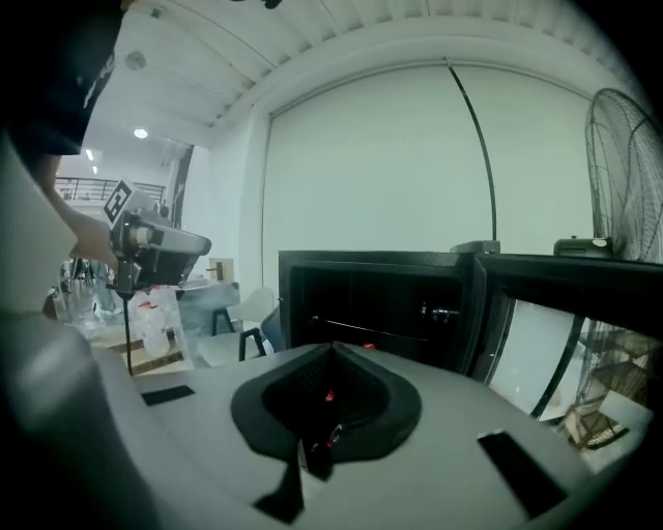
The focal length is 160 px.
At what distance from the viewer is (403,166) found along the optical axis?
0.769 meters

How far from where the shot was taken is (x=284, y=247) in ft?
4.051

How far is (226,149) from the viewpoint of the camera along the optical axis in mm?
1354

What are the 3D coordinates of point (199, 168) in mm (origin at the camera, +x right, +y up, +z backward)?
(-2152, 1583, -1823)

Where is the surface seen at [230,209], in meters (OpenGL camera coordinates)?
(-0.949, 0.525, -1.259)

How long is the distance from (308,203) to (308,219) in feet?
0.411

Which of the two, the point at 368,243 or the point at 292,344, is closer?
the point at 292,344

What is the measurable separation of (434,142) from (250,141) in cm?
150.4

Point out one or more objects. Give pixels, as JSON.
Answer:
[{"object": "fridge", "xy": [383, 301]}, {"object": "glass-panelled door", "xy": [559, 322]}]

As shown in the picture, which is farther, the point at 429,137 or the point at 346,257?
the point at 429,137

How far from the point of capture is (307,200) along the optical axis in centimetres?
109.7

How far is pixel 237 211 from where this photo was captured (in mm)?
1189

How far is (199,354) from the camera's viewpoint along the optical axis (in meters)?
0.869

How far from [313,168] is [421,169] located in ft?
2.430

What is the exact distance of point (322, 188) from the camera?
1.028 metres

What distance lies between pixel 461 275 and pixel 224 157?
2.234m

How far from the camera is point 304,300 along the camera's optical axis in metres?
0.355

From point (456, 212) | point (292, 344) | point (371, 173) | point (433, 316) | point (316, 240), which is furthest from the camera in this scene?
point (316, 240)
